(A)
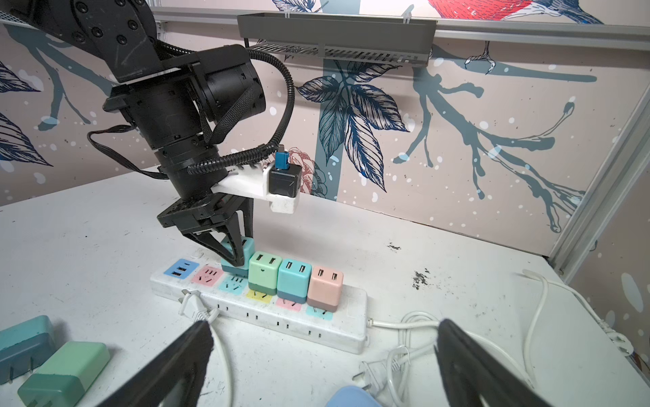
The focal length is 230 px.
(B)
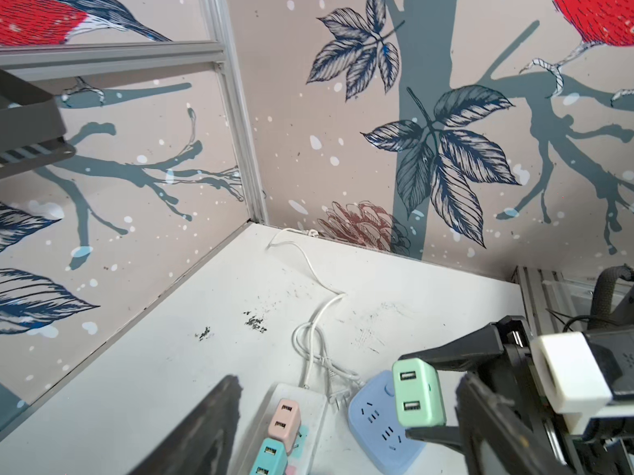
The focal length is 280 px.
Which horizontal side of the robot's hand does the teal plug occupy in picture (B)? right
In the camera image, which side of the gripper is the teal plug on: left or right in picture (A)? left
